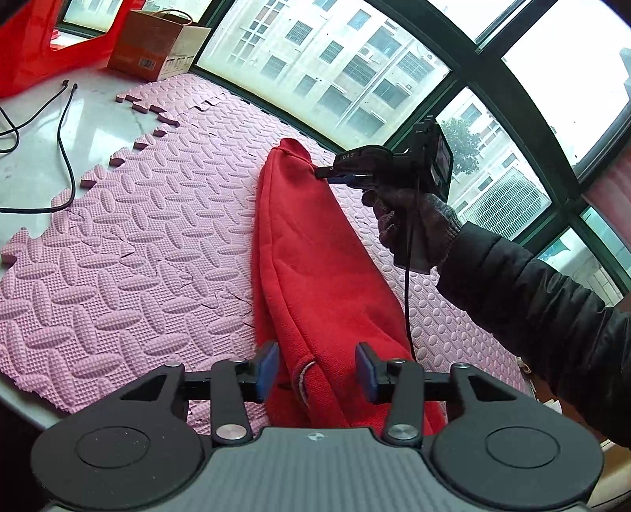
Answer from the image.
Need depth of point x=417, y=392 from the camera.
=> approx. 77 millimeters
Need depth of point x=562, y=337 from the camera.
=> approx. 216 millimeters
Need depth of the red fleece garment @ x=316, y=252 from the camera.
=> approx. 309 millimeters
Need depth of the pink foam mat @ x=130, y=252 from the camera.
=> approx. 205 millimeters
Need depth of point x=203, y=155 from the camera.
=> approx. 371 millimeters
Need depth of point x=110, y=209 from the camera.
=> approx. 216 millimeters
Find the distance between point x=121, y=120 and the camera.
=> approx. 326 millimeters
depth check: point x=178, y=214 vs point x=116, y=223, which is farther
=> point x=178, y=214
